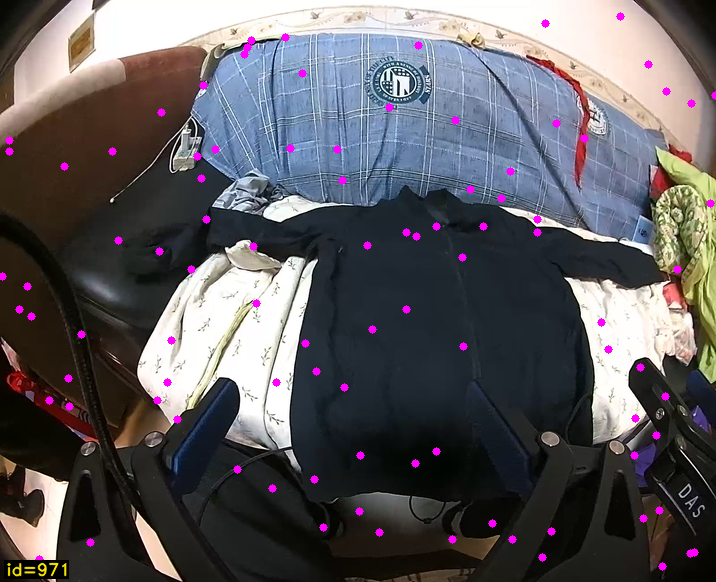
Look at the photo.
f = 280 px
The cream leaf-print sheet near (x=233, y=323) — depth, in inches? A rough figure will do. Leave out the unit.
15
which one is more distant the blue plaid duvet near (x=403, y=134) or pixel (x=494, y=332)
blue plaid duvet near (x=403, y=134)
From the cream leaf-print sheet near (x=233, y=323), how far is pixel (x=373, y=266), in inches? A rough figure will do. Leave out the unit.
9
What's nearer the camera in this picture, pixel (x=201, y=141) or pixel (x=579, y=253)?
pixel (x=579, y=253)
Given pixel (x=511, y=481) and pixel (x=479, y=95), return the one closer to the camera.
pixel (x=511, y=481)
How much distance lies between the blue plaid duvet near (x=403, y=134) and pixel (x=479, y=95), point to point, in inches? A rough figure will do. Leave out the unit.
9
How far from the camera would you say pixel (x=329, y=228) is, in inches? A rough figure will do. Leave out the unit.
20
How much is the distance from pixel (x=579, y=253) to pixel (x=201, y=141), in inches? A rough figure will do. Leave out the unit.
40
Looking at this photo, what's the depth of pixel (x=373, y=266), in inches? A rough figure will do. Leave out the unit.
18
